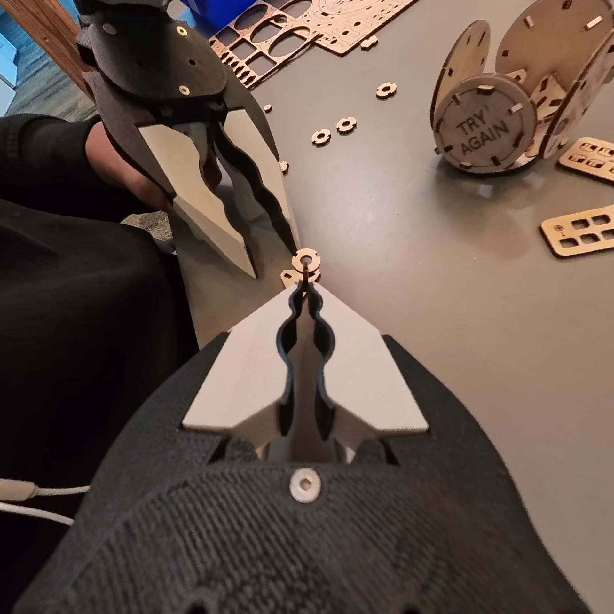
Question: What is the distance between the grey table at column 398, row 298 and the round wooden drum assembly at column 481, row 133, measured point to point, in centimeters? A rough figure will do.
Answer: 10 cm

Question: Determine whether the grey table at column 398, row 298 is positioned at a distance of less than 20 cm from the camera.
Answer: yes

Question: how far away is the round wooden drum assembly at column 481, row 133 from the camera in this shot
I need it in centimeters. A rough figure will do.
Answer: 14 cm

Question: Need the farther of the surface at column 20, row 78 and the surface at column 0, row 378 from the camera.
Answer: the surface at column 20, row 78

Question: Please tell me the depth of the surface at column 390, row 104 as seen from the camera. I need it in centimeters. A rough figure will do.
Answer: 23 cm

